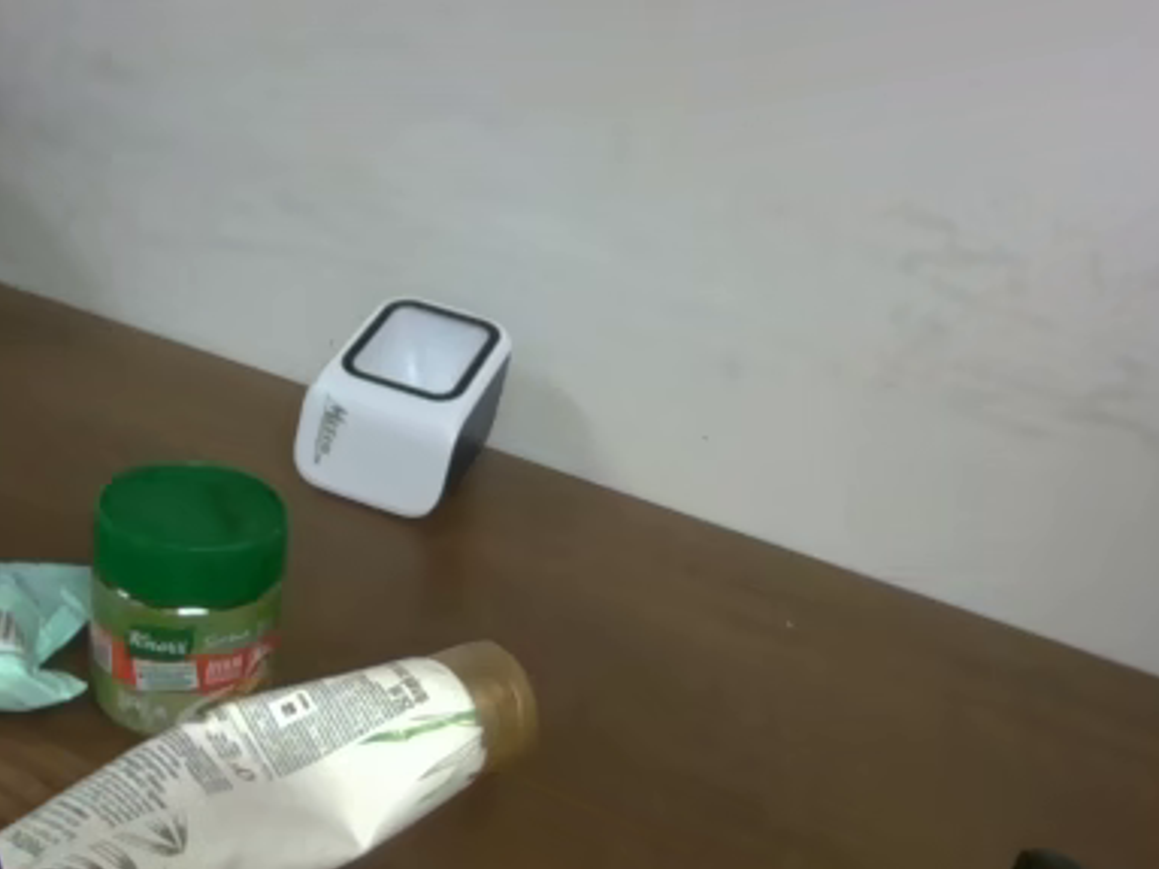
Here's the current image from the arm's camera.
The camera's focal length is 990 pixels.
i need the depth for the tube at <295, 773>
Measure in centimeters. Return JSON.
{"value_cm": 30.4}
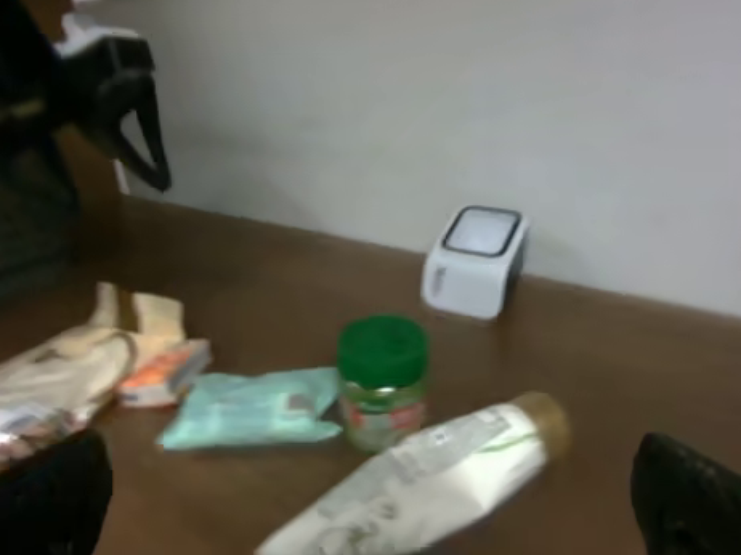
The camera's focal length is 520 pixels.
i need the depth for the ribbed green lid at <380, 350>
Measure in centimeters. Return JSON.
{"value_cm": 36.0}
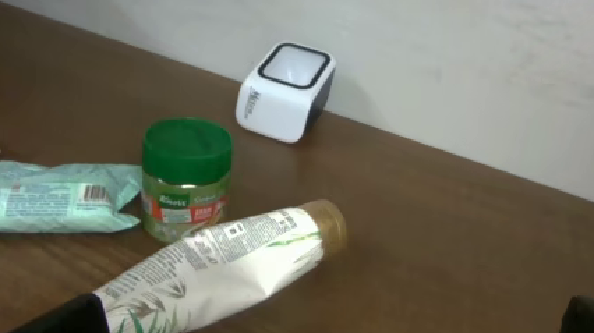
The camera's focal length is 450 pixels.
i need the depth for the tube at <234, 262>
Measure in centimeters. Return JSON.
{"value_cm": 30.3}
